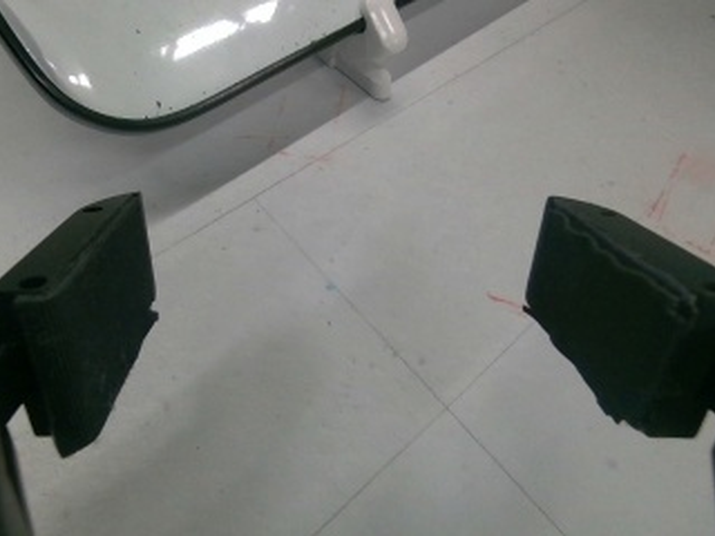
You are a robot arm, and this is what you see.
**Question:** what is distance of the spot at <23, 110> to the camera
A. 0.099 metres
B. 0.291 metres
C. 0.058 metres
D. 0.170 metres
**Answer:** D.

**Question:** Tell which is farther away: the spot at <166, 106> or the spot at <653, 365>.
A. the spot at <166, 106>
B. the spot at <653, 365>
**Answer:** A.

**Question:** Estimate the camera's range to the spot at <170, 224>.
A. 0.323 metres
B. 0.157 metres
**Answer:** B.

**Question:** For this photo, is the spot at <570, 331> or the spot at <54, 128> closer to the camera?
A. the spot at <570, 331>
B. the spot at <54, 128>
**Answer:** A.

